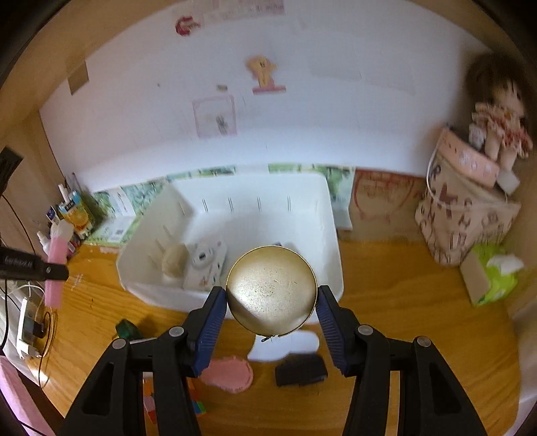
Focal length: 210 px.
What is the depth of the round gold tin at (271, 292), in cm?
12.5
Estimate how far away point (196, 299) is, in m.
0.221
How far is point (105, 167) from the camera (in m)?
0.358
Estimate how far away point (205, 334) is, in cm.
7.9
